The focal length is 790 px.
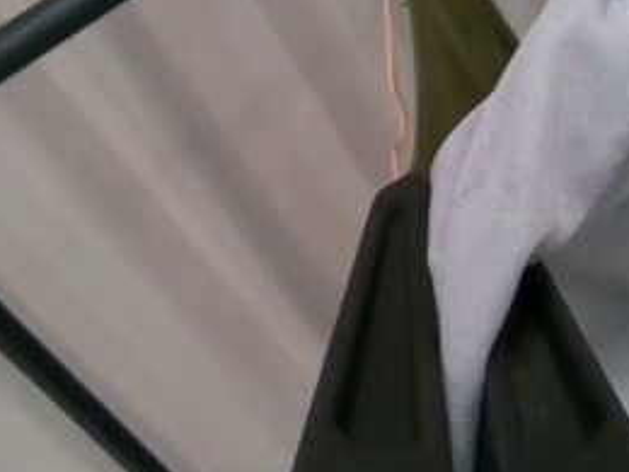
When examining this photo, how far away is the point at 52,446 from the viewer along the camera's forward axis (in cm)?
130.1

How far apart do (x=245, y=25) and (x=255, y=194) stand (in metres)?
0.272

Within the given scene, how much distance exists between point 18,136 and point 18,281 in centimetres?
22.3

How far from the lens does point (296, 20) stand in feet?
3.898

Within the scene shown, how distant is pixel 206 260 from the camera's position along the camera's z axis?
1301 mm

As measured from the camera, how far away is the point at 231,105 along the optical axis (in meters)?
1.213

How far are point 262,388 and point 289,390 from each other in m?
0.052

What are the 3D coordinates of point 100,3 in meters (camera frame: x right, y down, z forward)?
(-0.116, -0.127, 0.434)

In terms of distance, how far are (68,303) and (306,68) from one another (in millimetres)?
515

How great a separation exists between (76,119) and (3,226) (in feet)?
0.610

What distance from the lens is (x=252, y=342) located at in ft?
4.571

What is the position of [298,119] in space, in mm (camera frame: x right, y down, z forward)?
(-23, -186, 1261)

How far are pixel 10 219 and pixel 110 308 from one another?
0.212 meters

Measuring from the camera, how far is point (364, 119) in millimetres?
1299

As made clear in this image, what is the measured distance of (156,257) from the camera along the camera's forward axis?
4.150 feet

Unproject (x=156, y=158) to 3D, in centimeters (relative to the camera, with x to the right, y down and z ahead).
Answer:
(-23.6, -11.7, 120.1)

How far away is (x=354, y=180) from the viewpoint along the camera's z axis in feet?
4.384

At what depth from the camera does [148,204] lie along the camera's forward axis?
122.6cm
